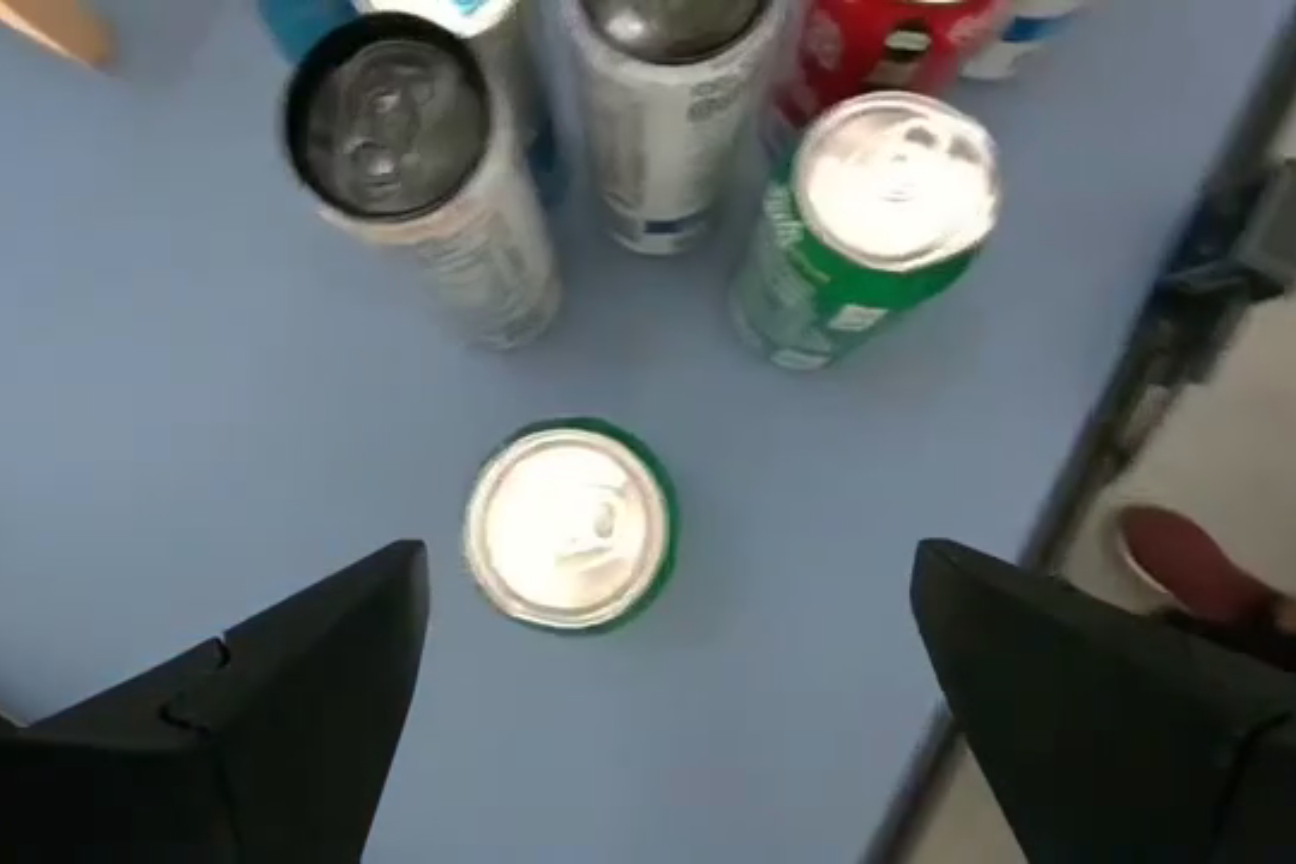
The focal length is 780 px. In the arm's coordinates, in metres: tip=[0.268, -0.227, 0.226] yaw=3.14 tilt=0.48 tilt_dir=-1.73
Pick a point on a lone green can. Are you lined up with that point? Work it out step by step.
Lone green can: at (572, 526)
Going straight down, the gripper lands at: (608, 556)
Gap right in the picture ≈ -0.009 m
Gap up in the picture ≈ 0.008 m
Picture right, in the arm's axes = (cos(yaw), sin(yaw)) = (cos(3.14), sin(3.14)) = (-1.000, 0.002)
Picture up, in the arm's axes = (-sin(yaw), cos(yaw)) = (-0.002, -1.000)
Move = gap right × picture right + gap up × picture up = -0.009 × (-1.000, 0.002) + 0.008 × (-0.002, -1.000) = (0.009, -0.008) m
Target = tip + move = (0.268, -0.227) + (0.009, -0.008) = (0.277, -0.235) m
Length of the move = √(0.009² + (-0.008)²) = 0.012 m
Lined up (within 0.02 m)? 0.012 < 0.02, so yes
